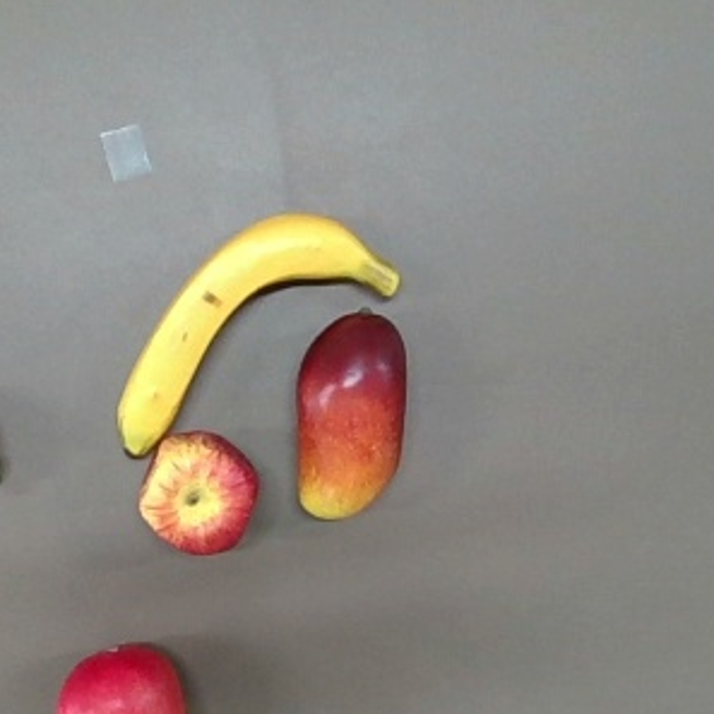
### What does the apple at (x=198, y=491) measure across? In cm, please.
6.4 cm.

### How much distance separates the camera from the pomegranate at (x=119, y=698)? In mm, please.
539 mm.

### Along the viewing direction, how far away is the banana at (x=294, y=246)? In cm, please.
52.9 cm.

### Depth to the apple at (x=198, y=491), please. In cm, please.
52.5 cm.

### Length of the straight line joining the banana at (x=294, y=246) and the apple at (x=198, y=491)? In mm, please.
149 mm.

